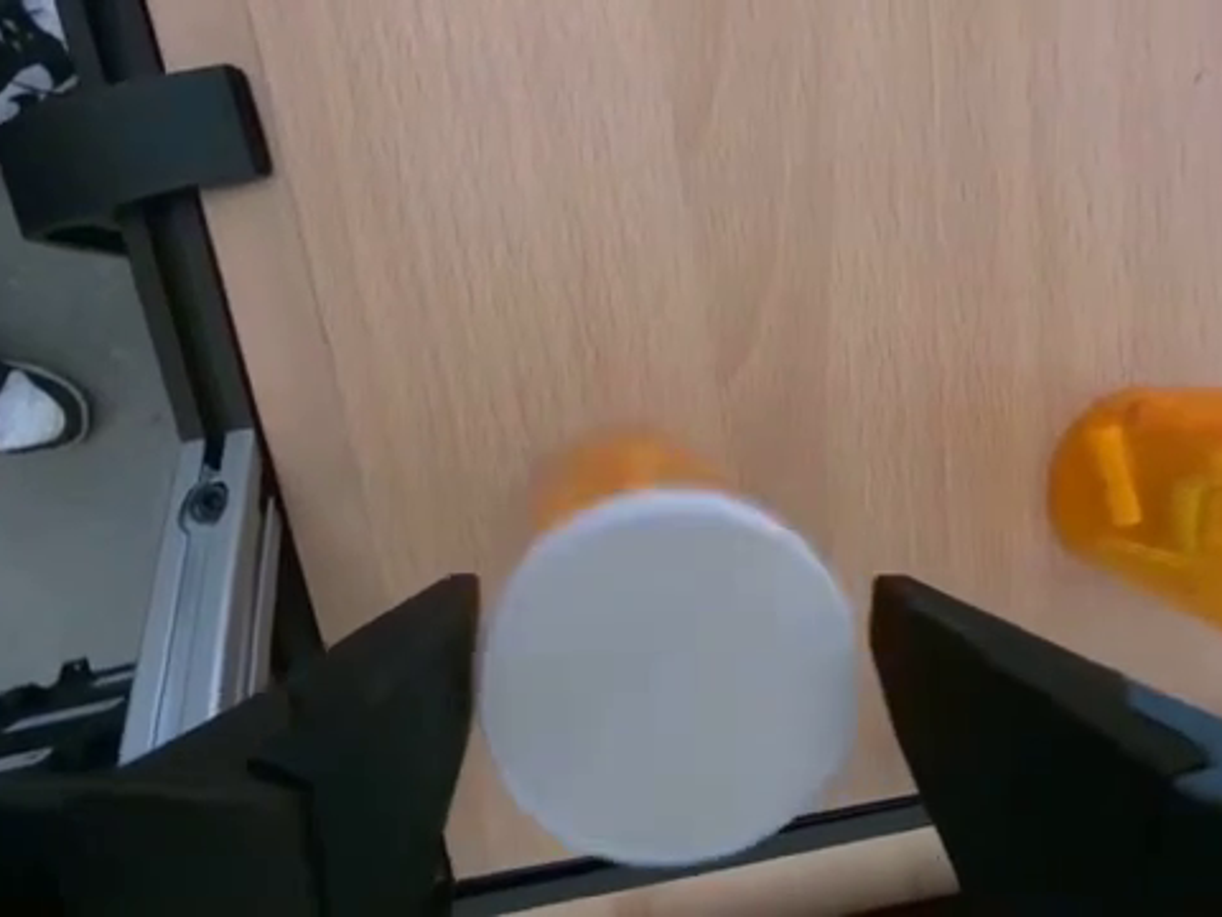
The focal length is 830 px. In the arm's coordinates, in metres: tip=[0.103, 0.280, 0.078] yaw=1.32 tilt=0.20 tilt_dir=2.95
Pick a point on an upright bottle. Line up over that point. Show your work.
Upright bottle: pixel (665, 668)
Going straight down, the gripper lands at: (686, 605)
Error right in the picture ≈ -0.004 m
Error up in the picture ≈ -0.002 m
Picture right, in the arm's axes = (cos(yaw), sin(yaw)) = (cos(1.32), sin(1.32)) = (0.248, 0.969)
Picture up, in the arm's axes = (-sin(yaw), cos(yaw)) = (-0.969, 0.248)
Move = error right · picture right + error up · picture up = -0.004 · (0.248, 0.969) + (-0.002) · (-0.969, 0.248) = (0.001, -0.004) m
New position = tip + move = (0.103, 0.280) + (0.001, -0.004) = (0.104, 0.276) m
Length of the move = √(0.001² + (-0.004)²) = 0.004 m
Lined up already (within 0.02 m)? 0.004 < 0.02, so yes
